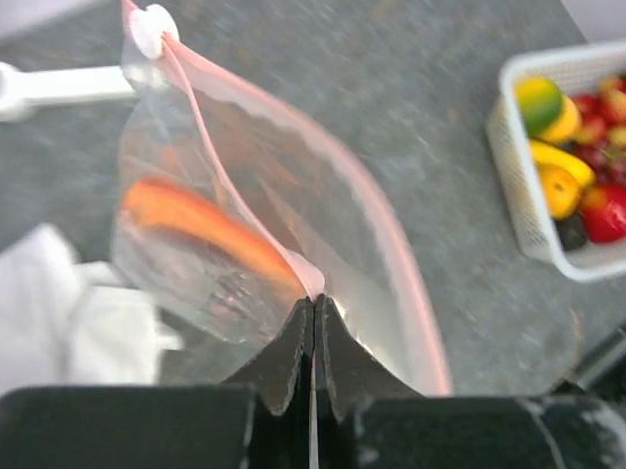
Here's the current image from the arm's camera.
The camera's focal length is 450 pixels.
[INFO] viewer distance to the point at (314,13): 592 millimetres
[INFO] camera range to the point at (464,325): 555 millimetres
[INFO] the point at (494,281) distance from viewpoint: 573 millimetres
